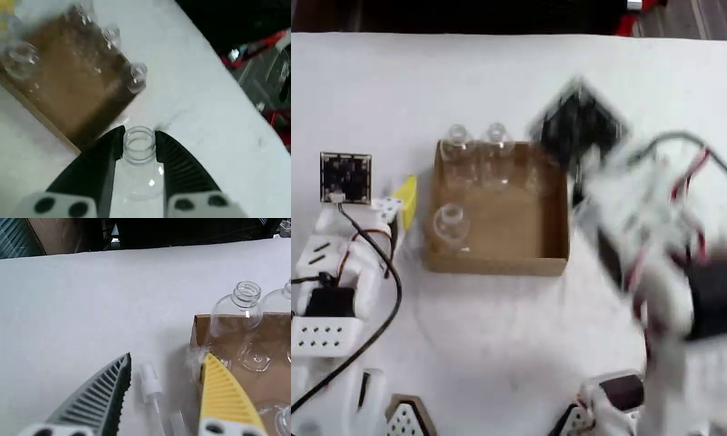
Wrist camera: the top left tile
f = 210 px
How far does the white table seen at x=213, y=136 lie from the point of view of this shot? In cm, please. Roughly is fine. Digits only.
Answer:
47
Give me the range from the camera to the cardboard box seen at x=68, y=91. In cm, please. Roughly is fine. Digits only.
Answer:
35
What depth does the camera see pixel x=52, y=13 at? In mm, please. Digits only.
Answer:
380
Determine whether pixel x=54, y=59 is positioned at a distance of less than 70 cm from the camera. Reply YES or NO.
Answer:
YES
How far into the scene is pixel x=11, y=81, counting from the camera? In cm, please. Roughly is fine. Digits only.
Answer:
31
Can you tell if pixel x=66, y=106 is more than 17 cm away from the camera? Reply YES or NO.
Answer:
YES
